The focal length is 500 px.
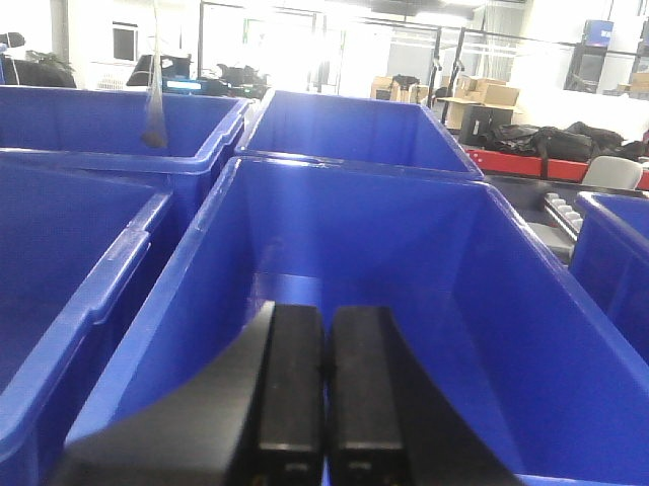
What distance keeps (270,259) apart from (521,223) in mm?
329

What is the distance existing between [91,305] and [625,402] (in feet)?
1.219

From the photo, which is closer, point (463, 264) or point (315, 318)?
point (315, 318)

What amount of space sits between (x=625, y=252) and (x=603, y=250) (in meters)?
0.043

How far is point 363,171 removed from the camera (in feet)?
2.148

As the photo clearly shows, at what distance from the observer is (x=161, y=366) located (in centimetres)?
33.7

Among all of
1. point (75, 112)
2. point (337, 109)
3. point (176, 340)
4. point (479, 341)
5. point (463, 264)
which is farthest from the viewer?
point (337, 109)

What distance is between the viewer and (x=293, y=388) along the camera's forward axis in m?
0.089

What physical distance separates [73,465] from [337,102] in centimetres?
106.6

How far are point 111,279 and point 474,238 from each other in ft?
1.528

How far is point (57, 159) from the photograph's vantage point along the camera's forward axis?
0.531 metres

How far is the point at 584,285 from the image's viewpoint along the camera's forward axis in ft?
2.126

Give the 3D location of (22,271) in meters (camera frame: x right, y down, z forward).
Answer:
(-0.327, 0.058, 0.568)

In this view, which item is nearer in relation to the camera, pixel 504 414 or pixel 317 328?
pixel 317 328

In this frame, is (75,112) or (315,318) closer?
(315,318)

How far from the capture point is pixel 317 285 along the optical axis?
0.696m

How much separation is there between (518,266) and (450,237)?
0.519ft

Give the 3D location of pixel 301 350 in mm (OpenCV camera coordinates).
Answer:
(-2, 26, 100)

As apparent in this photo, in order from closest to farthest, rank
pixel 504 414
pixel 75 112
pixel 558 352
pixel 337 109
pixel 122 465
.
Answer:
pixel 122 465, pixel 558 352, pixel 504 414, pixel 75 112, pixel 337 109

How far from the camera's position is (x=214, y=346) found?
0.508 metres

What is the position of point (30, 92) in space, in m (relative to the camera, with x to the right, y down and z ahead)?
(-0.458, -0.209, 0.820)

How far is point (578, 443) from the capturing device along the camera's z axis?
1.282 ft

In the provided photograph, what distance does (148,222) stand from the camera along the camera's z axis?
0.465 meters
